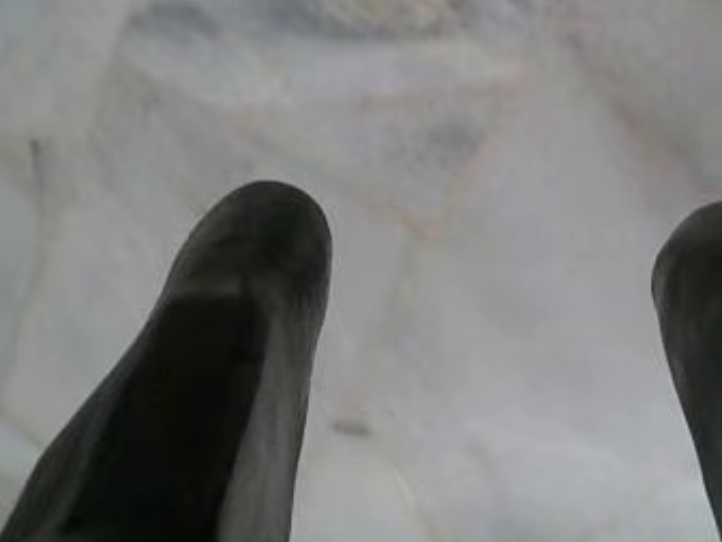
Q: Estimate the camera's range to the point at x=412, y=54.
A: Its depth is about 0.630 meters.
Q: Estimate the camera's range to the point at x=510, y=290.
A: Its depth is about 0.648 meters.
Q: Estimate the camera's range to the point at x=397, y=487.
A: Its depth is about 0.726 meters.
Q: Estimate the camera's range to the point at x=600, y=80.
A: Its depth is about 0.585 meters.
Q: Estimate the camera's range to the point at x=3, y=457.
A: Its depth is about 0.902 meters.
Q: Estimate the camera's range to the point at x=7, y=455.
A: Its depth is about 0.899 meters.
